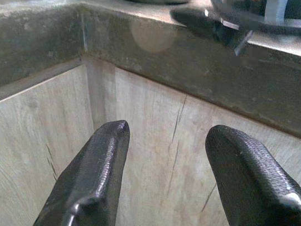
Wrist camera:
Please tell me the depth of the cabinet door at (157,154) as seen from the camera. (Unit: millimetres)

428

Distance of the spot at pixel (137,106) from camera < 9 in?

no

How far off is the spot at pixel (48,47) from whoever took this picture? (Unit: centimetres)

30

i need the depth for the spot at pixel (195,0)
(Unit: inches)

15

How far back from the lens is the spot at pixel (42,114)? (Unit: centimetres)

34

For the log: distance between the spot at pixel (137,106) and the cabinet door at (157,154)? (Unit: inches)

4

